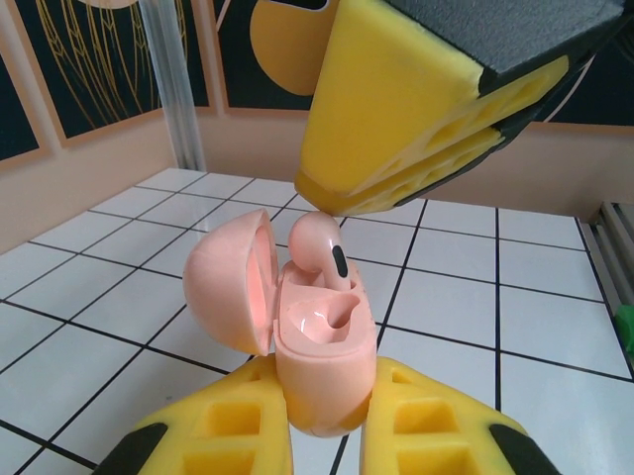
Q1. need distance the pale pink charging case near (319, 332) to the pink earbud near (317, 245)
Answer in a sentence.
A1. The direct distance between the pale pink charging case near (319, 332) and the pink earbud near (317, 245) works out to 2.1 centimetres.

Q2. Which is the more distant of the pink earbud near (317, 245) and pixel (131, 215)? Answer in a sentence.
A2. Comparing how far the pink earbud near (317, 245) and pixel (131, 215) are from the camera, the farther is pixel (131, 215).

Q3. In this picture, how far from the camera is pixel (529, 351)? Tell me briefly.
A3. Looking through the camera, pixel (529, 351) is about 33.5 centimetres away.

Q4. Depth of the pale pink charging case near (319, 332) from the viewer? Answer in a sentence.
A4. The depth of the pale pink charging case near (319, 332) is 8.3 centimetres.

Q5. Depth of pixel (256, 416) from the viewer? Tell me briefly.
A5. The depth at pixel (256, 416) is 7.0 centimetres.

